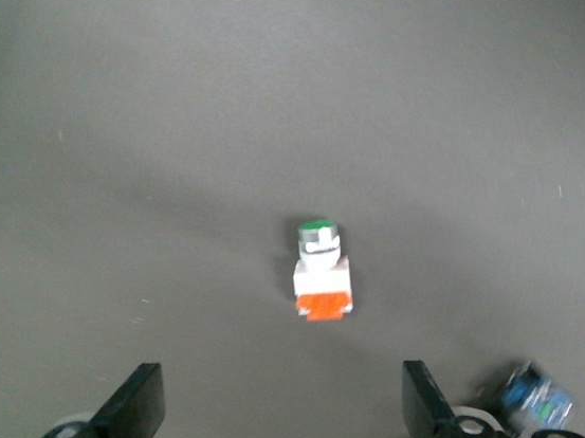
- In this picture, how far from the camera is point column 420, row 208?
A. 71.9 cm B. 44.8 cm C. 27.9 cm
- C. 27.9 cm
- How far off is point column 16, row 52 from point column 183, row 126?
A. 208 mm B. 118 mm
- B. 118 mm
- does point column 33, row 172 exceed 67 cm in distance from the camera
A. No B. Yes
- A. No
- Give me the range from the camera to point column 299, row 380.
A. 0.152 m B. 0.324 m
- B. 0.324 m
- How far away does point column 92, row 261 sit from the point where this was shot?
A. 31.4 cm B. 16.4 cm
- A. 31.4 cm
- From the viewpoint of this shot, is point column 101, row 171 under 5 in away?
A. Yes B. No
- B. No
